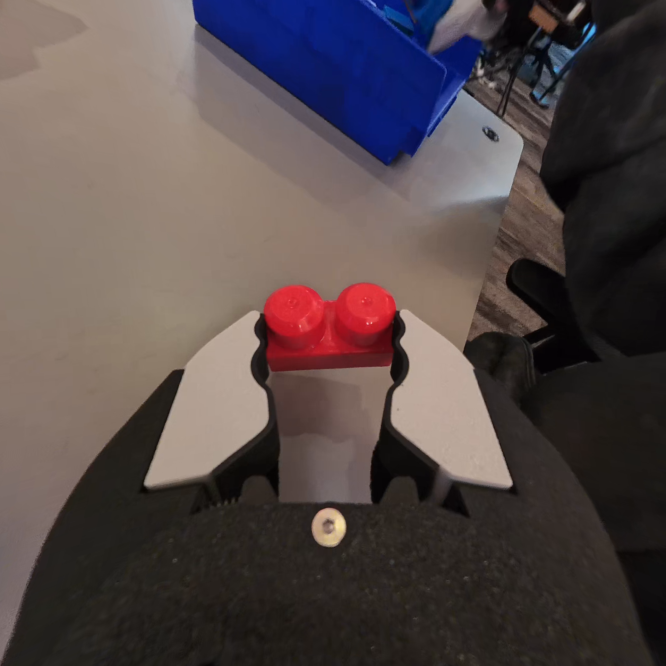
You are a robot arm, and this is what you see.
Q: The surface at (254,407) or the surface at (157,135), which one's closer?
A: The surface at (254,407)
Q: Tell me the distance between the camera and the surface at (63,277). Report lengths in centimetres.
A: 17.0 centimeters
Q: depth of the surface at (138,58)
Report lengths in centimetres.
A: 25.9 centimeters
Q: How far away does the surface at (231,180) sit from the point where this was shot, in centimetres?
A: 24.2 centimeters
